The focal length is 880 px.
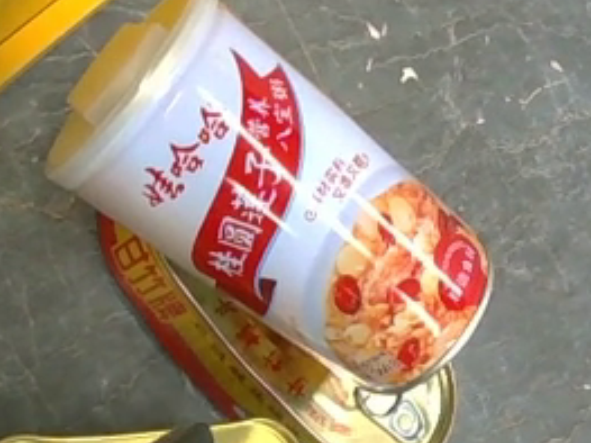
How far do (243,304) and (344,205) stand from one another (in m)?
0.044

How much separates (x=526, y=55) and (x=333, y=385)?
0.250 m

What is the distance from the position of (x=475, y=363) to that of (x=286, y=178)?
19.4cm

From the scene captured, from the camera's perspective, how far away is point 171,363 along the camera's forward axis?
0.320 meters

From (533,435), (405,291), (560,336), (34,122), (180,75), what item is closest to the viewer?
(180,75)

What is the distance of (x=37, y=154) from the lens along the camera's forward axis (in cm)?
31.8

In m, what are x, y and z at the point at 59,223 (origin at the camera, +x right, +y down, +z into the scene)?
(-0.078, 0.002, 0.315)

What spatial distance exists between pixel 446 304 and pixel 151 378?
0.114 meters

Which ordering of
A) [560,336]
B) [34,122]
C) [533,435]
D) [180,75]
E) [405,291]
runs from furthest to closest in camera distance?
[560,336] → [533,435] → [34,122] → [405,291] → [180,75]

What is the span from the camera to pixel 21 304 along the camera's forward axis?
0.983 ft

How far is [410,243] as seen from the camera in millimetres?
252

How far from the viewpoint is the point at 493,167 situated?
43.5cm

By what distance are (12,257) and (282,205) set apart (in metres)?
0.112

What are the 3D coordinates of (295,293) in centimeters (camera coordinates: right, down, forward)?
(0.0, 2.0, 24.8)

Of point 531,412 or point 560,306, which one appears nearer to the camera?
point 531,412

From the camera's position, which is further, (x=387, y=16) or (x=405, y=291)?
(x=387, y=16)

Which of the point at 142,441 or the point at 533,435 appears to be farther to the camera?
the point at 533,435

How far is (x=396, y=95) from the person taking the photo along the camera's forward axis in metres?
0.414

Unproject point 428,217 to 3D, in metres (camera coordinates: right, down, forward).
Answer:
(0.039, -0.001, 0.260)

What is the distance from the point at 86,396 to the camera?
30.1 centimetres

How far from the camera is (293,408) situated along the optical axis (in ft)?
0.959

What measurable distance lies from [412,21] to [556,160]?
108 millimetres

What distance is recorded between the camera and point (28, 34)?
316 mm
